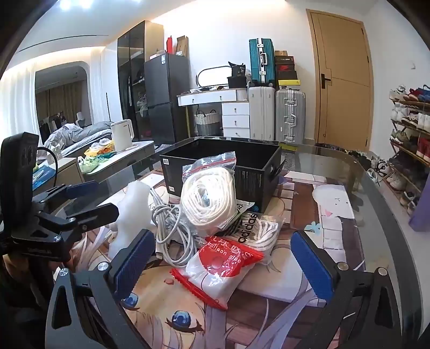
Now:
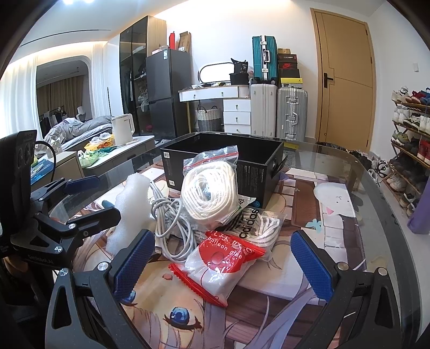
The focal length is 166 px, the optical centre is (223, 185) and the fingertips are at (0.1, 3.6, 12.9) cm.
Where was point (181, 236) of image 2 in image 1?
[181, 242]
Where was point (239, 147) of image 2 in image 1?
[237, 152]
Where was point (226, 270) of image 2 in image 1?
[225, 274]
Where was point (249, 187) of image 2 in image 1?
[248, 192]
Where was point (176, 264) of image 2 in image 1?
[177, 268]
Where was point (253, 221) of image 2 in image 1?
[252, 226]
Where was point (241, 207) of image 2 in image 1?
[240, 212]
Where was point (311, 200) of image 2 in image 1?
[310, 203]
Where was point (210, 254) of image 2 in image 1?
[210, 259]
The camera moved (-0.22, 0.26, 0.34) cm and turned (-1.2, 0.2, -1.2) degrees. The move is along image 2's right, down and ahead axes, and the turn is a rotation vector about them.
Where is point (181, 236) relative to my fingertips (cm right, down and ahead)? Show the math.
In image 1: (181, 242)
Lens distortion: small
Corrected for the turn = (181, 242) rotated by (1.2, -0.2, 1.2) degrees = (180, 237)
Parallax in x = 180 - 181 = -1 px, too small to triangulate
Estimated depth ≈ 17.5 cm
Right of the camera ≈ -4.7 cm
Down from the camera ≈ 5.8 cm
From the fingertips = (right, down, depth) - fingertips = (-4.7, 5.8, 17.5) - (0.1, 3.6, 12.9) = (-4.8, 2.2, 4.6) cm
Between the fingers? no
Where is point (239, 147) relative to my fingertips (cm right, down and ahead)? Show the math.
In image 1: (237, 152)
Lens distortion: small
Corrected for the turn = (237, 152) rotated by (1.2, -0.2, 1.2) degrees = (237, 149)
Parallax in x = 237 - 239 = -2 px, too small to triangulate
Estimated depth ≈ 30.6 cm
Right of the camera ≈ 3.2 cm
Down from the camera ≈ -7.3 cm
From the fingertips = (right, down, depth) - fingertips = (3.2, -7.3, 30.6) - (0.1, 3.6, 12.9) = (3.1, -10.9, 17.7) cm
Between the fingers? no
